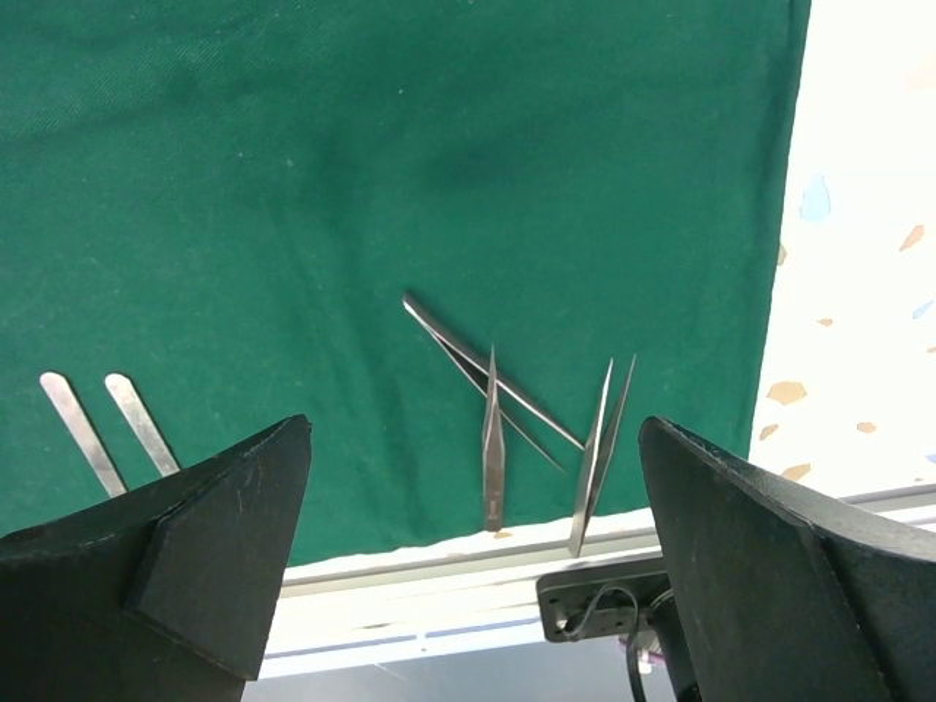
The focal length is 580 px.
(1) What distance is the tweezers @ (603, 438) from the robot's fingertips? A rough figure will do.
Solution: 0.15 m
